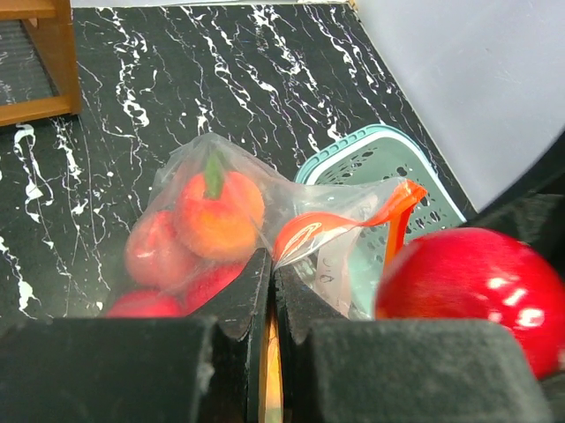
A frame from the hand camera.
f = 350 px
Q: I'd like to know which is nearer the camera: pixel (473,104) or pixel (38,73).
A: Pixel (38,73)
Q: Pixel (485,107) vs pixel (477,274): is the first one farther from the camera? Reply YES or NO.
A: YES
Q: Which of pixel (412,108) and pixel (315,110) is at the greater distance from the camera?
A: Pixel (412,108)
Q: What's the distance to pixel (478,127) from the camera position (cm)?
A: 67.7cm
Q: Pixel (477,274) from pixel (412,108), distance (cm)?
A: 67.3cm
Q: Using depth, how far is pixel (38,73) from pixel (473,104) (cm)?
A: 72.2cm
